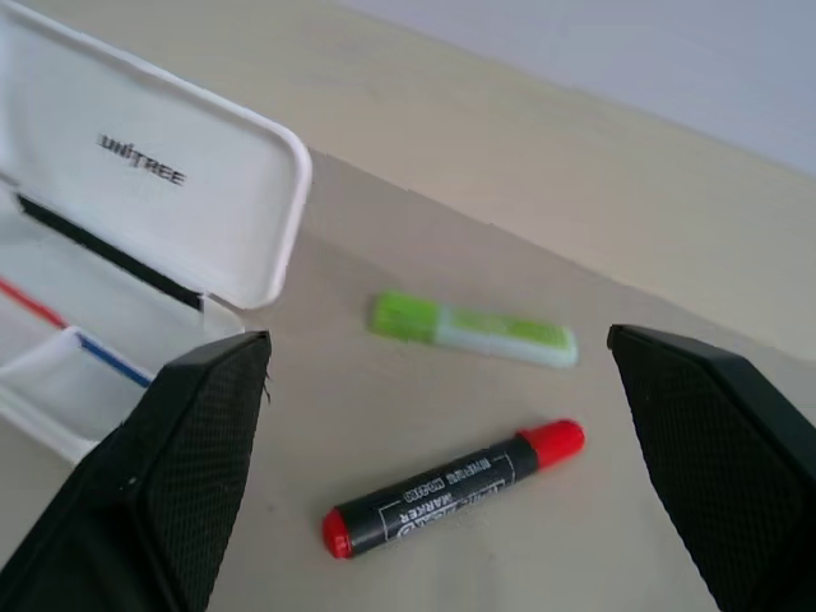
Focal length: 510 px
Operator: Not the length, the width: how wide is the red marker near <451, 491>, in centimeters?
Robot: about 1.9 cm
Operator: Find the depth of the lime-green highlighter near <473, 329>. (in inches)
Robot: about 10.7 in
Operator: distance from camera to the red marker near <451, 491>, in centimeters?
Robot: about 20.2 cm
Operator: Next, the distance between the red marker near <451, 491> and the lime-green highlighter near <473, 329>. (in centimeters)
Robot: about 9.5 cm
